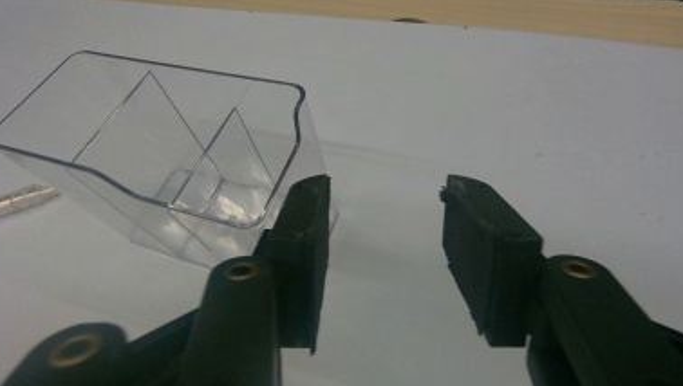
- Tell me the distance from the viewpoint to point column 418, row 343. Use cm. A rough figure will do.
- 20 cm.
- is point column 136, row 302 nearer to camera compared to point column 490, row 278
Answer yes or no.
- No.
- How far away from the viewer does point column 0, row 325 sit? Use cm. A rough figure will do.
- 24 cm.
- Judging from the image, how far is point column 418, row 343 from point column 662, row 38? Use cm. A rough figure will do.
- 35 cm.
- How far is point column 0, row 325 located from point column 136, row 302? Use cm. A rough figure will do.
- 8 cm.
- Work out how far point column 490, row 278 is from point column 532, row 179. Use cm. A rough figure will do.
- 19 cm.
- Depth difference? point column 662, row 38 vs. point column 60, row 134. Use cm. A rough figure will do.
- 11 cm.
